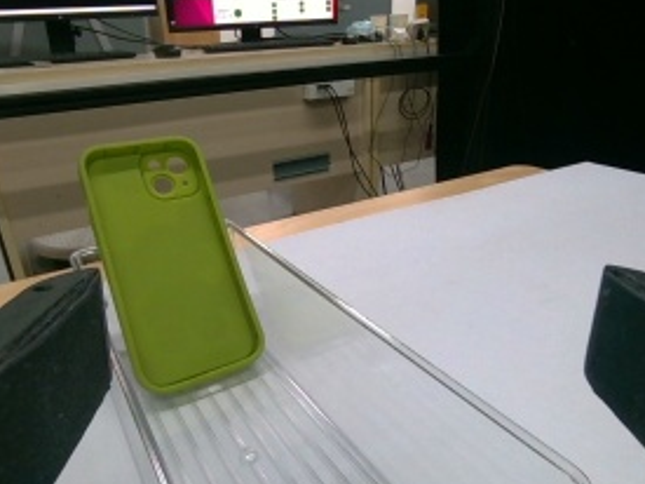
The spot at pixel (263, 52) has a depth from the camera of 1.54 m.
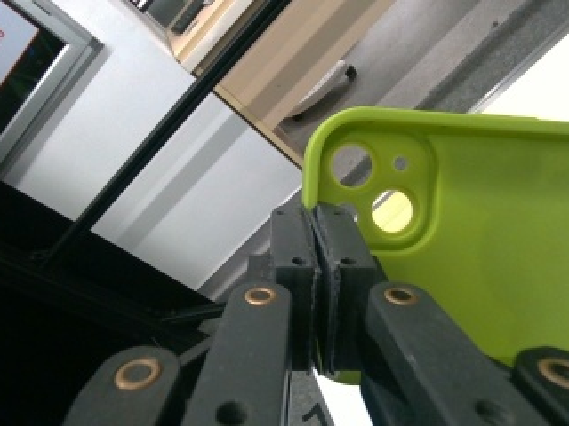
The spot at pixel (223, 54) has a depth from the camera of 0.93 m.
